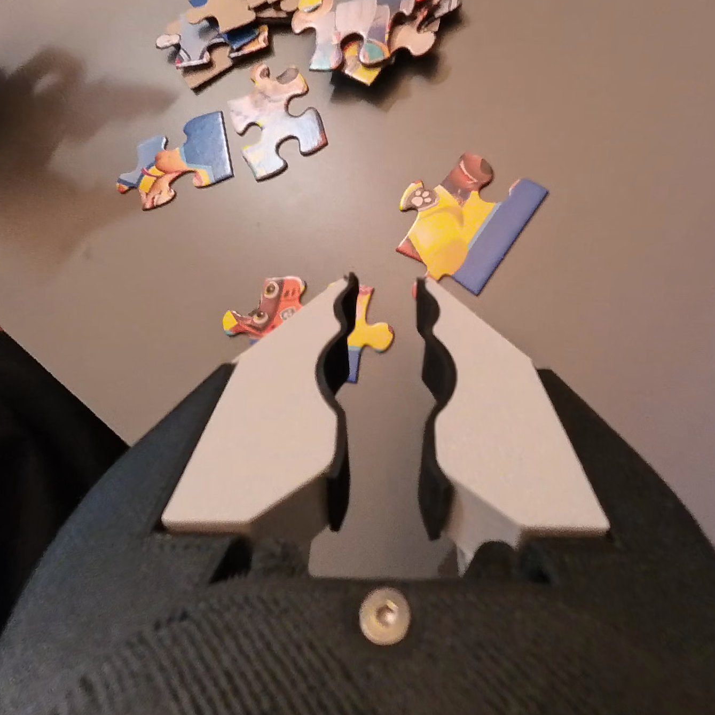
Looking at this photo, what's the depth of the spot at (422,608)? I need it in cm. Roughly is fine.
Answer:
The camera is 5 cm from the spot at (422,608).
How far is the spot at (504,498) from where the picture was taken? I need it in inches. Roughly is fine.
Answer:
Estimated at 3 in.
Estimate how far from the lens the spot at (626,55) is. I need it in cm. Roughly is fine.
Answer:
Maybe 18 cm.
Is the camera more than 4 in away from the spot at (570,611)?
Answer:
no
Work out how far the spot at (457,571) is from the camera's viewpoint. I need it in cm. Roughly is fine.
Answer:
17 cm or so.
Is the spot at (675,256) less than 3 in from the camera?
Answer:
no
